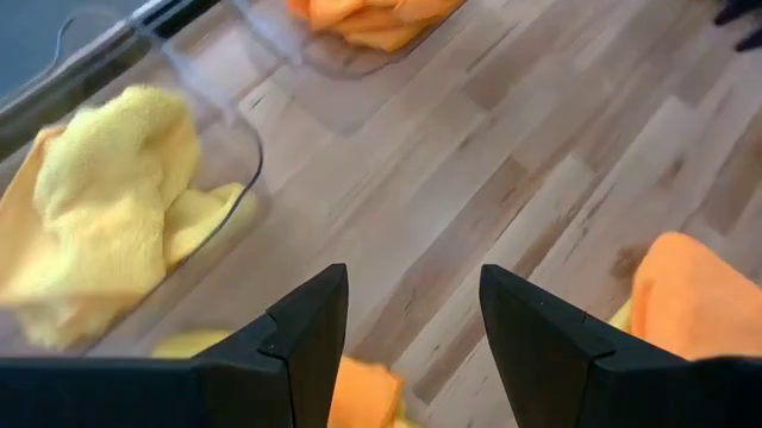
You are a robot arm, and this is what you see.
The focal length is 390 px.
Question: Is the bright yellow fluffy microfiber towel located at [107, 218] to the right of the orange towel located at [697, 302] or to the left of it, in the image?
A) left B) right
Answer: A

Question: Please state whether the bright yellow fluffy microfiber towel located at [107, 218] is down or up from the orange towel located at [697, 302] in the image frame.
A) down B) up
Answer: B

